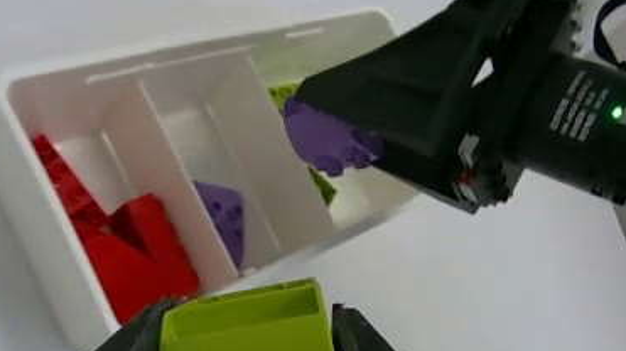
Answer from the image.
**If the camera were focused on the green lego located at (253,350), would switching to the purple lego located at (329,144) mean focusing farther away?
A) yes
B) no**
A

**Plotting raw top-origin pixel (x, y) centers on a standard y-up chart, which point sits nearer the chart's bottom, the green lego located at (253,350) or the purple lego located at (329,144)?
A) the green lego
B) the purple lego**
B

